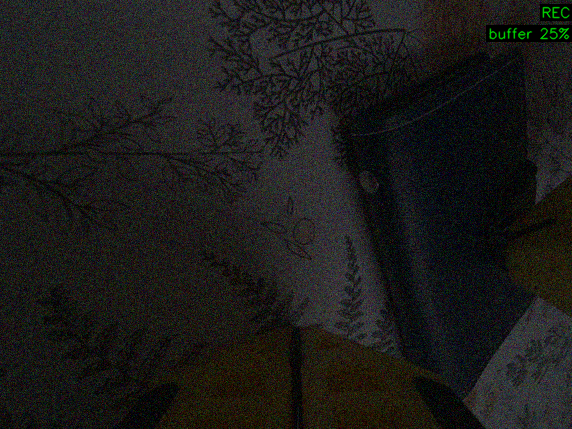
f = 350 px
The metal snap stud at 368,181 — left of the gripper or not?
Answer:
nope
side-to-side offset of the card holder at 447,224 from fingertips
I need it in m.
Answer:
Probably 0.045 meters right.
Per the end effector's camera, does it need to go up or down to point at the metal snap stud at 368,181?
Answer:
Up, in the image.
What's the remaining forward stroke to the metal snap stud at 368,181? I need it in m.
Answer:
I'd say 0.017 meters.
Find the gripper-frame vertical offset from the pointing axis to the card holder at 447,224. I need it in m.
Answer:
0.025 meters up relative to the gripper axis.
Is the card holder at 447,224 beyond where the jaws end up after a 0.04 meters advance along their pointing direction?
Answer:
nope
